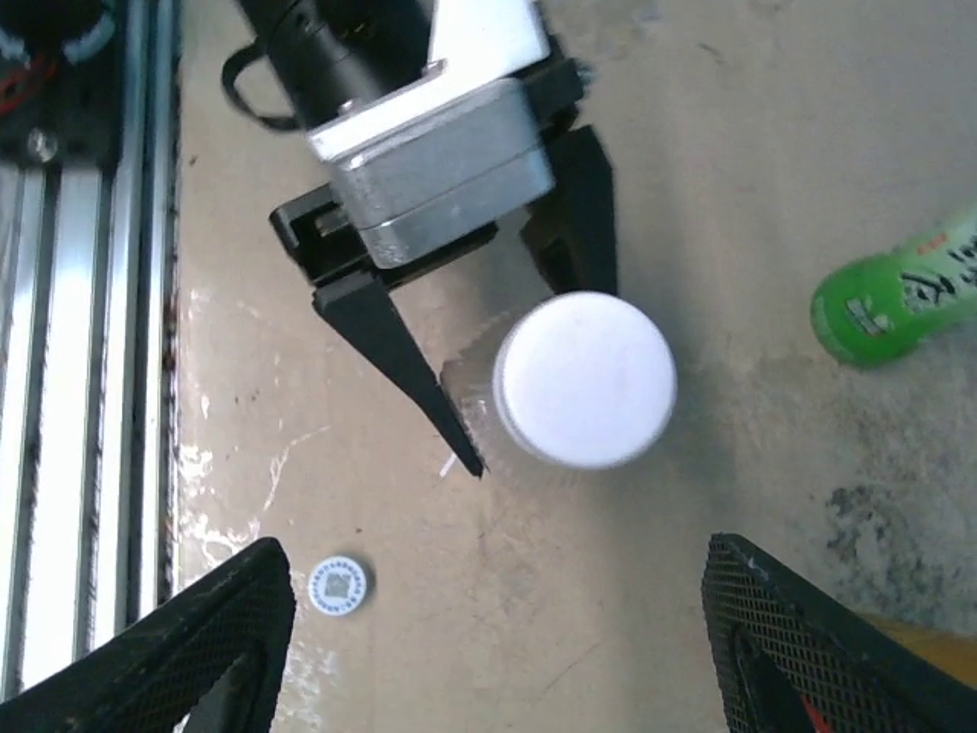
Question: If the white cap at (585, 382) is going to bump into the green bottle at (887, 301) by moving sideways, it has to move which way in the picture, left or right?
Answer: right

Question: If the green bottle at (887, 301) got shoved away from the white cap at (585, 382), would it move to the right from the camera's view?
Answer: yes

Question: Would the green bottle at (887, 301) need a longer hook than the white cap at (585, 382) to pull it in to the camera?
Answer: yes

